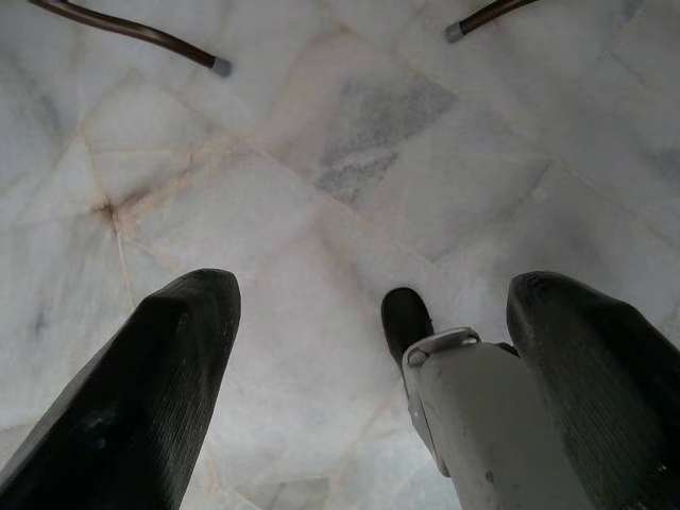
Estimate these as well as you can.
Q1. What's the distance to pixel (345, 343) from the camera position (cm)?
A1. The camera is 66.9 centimetres from pixel (345, 343).

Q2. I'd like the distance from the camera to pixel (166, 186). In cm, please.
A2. Maybe 70.4 centimetres.

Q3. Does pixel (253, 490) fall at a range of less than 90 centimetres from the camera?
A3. Yes.

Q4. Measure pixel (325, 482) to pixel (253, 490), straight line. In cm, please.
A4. Roughly 11.3 centimetres in a straight line.

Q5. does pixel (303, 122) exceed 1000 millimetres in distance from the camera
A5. No.

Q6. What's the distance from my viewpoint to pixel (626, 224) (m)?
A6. Roughly 0.665 metres from the viewpoint.

